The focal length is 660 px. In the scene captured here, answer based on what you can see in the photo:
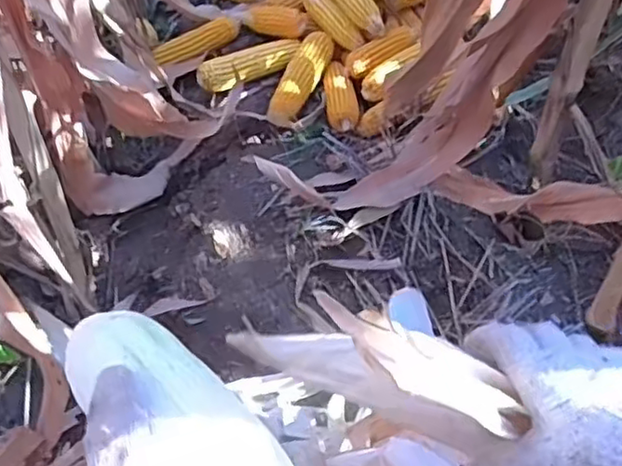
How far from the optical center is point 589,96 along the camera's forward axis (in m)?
1.21

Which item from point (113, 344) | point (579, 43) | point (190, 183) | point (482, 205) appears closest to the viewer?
point (113, 344)

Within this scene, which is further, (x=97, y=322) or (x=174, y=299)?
(x=174, y=299)

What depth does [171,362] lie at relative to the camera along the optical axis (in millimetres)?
309

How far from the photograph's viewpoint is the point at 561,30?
0.79 metres

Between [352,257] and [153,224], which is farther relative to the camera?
[153,224]

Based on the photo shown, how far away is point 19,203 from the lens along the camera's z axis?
2.002 feet

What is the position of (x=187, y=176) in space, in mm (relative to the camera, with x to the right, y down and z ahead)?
(-211, -96, 1125)

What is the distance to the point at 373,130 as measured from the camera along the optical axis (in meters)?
1.08

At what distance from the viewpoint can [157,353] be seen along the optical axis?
309 mm

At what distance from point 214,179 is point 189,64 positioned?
0.972 feet

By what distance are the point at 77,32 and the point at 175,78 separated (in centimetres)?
53.2

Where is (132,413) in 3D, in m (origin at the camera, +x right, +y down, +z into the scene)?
(-0.075, 0.076, 0.279)

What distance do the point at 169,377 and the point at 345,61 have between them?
957 mm

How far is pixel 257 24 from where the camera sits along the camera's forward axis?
4.014 feet

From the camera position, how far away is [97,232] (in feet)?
3.43

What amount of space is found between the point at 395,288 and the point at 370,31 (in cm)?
48.0

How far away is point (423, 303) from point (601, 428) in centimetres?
54.4

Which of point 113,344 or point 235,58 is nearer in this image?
point 113,344

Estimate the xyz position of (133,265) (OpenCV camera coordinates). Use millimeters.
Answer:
(-281, 51, 1045)

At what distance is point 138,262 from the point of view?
1.04 m

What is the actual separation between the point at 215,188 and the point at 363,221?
0.24 meters

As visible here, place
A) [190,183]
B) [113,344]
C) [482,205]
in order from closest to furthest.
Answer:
[113,344] < [482,205] < [190,183]
